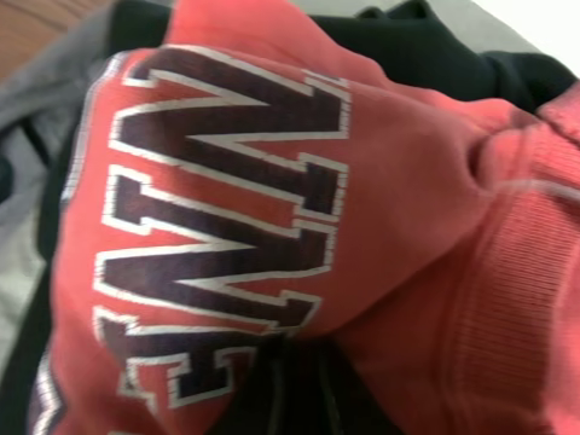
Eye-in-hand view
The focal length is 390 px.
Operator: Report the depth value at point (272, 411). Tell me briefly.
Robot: Point (272, 411) has a depth from the camera of 2.5 inches.
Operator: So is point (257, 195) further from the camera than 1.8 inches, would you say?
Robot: yes
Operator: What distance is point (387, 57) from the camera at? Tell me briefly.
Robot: Measured from the camera, point (387, 57) is 5.3 inches away.
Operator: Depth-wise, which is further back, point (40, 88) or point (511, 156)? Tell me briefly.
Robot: Of point (40, 88) and point (511, 156), the more remote from the camera is point (40, 88).
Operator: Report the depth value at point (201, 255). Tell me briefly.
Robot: Measured from the camera, point (201, 255) is 3.1 inches away.
